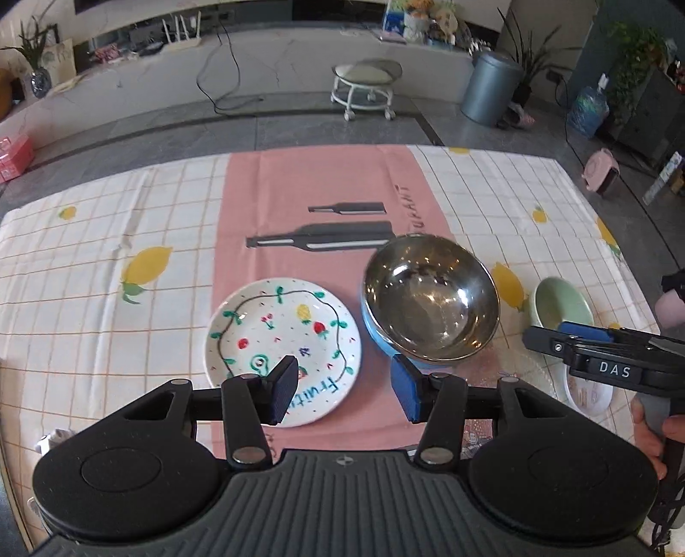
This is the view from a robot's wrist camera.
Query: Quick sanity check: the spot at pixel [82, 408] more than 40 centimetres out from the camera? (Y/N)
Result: N.
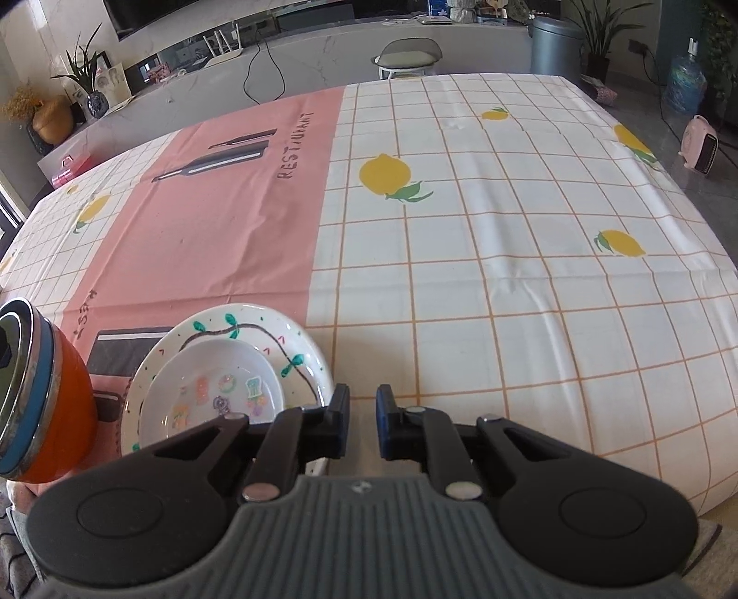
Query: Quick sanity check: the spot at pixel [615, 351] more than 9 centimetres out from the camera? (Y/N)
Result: Y.
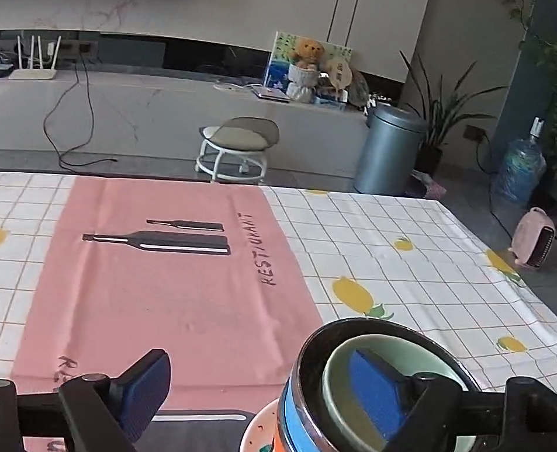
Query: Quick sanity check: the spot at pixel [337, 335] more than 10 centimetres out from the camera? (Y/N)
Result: Y.
